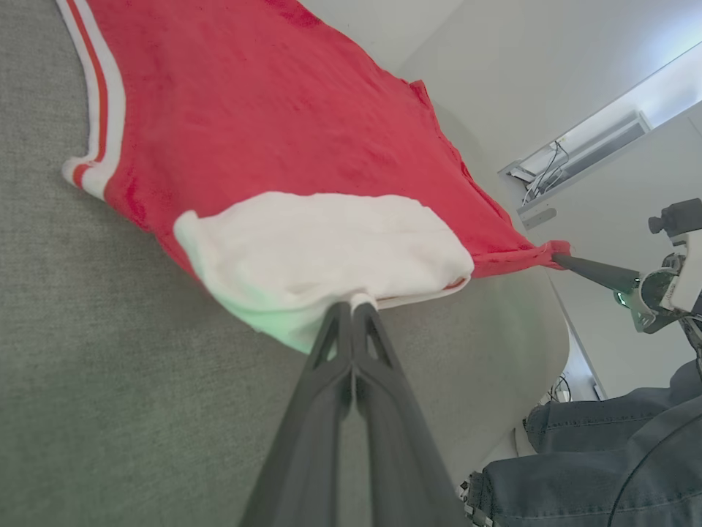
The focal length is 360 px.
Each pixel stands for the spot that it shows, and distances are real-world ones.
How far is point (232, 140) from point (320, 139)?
0.299 feet

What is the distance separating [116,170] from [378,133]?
25.7cm

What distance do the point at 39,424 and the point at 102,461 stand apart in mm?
25

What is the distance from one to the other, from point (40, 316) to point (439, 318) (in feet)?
0.886

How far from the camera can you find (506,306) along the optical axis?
0.438 meters

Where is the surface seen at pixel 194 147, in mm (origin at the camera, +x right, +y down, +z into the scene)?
(-85, -63, 198)

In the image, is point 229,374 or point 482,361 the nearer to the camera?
point 229,374

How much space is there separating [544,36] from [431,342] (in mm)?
839

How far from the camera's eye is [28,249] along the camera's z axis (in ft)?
0.445

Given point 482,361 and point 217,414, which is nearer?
point 217,414

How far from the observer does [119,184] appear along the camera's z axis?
0.161 metres

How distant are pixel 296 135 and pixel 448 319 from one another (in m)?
0.205

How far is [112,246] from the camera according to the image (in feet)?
0.515

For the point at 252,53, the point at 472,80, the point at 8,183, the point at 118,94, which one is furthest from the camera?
the point at 472,80

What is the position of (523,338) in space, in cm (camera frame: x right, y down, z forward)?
(22.2, 9.6, 44.7)

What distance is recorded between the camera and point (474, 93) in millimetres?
882

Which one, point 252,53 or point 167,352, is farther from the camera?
point 252,53

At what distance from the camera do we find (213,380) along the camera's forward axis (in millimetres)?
164

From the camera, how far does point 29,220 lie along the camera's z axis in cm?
14.0

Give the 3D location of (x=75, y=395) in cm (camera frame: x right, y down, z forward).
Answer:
(-10.2, 4.9, 12.8)

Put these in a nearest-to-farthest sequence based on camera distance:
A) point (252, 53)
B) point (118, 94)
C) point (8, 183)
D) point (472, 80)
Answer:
point (8, 183)
point (118, 94)
point (252, 53)
point (472, 80)

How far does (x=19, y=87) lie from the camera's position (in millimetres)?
158

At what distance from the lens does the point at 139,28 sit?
215 mm
